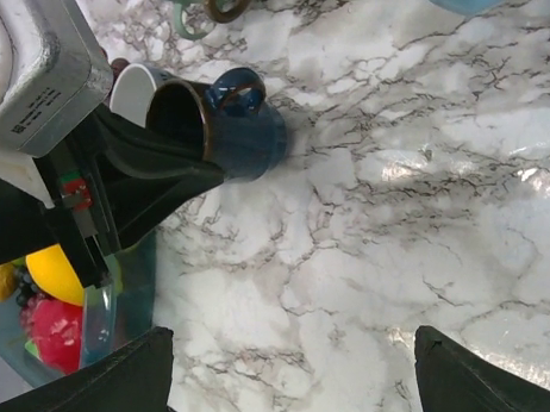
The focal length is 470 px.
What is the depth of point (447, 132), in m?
0.278
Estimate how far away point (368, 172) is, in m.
0.315
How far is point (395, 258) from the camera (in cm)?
30.6
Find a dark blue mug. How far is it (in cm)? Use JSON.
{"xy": [225, 119], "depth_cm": 28.0}
